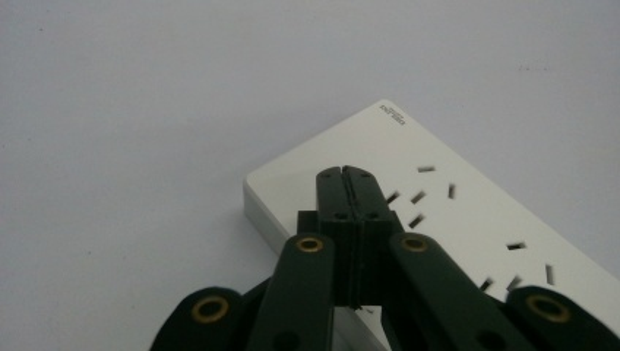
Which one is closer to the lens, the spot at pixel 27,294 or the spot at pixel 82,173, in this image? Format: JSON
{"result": "spot at pixel 27,294"}
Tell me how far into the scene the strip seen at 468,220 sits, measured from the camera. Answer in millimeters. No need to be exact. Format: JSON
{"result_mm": 121}
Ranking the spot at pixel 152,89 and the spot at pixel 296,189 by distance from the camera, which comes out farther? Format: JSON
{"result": "spot at pixel 152,89"}
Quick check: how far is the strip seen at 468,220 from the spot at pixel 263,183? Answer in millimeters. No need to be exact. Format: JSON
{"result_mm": 80}
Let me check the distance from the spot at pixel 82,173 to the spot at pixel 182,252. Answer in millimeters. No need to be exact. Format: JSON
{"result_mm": 62}
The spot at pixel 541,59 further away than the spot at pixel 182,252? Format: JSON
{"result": true}
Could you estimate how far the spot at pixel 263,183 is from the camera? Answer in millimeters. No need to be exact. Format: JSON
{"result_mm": 122}
